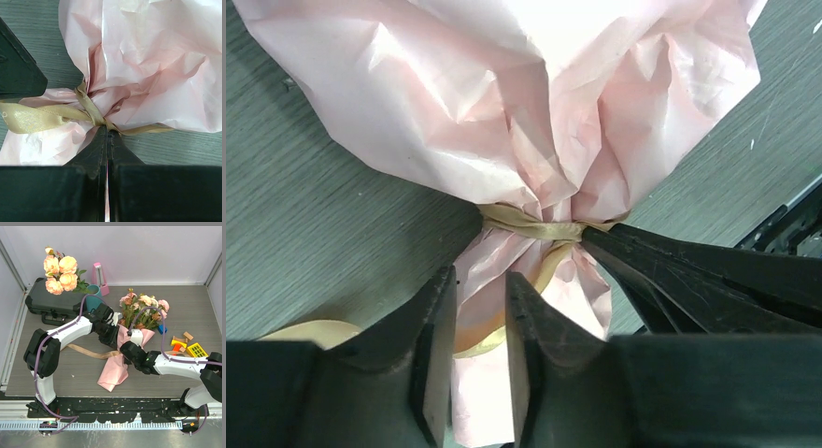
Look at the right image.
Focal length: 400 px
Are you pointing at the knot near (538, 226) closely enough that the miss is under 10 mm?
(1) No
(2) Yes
1
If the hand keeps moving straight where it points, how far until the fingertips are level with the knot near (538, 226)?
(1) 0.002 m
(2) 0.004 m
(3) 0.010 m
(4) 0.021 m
4
